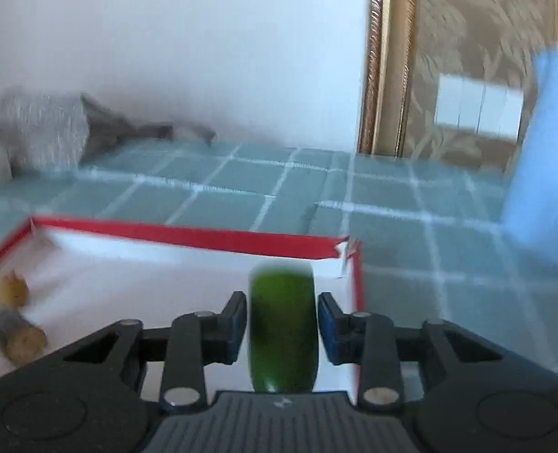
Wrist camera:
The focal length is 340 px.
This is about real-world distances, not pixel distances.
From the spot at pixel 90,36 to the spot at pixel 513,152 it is 983 millimetres.
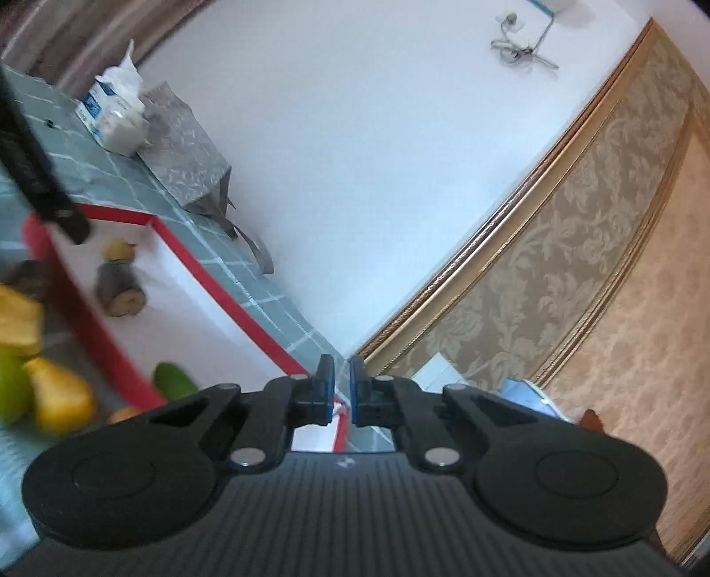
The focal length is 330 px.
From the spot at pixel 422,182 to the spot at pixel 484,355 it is 457 millimetres.
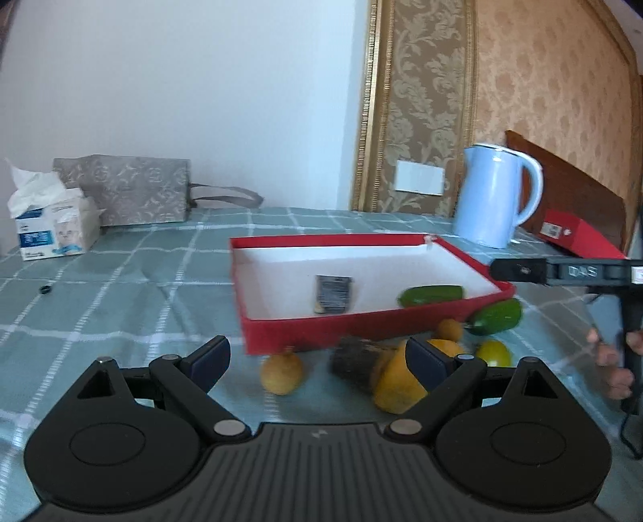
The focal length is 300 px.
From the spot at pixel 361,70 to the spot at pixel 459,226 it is 495 millimetres.
